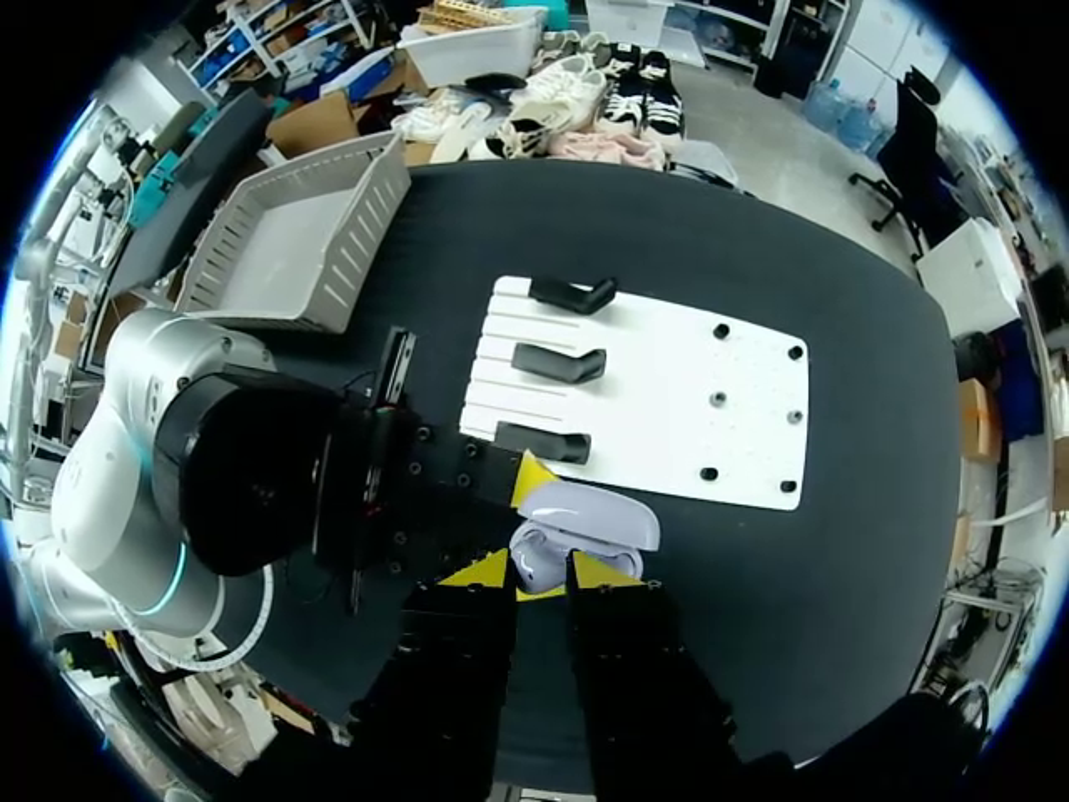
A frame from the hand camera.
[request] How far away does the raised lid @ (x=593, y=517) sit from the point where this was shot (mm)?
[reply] 108 mm
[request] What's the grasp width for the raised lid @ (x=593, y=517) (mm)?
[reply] 16 mm
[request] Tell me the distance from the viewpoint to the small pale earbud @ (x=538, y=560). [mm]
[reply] 109 mm
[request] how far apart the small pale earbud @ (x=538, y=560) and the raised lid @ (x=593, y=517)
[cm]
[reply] 2.3 cm
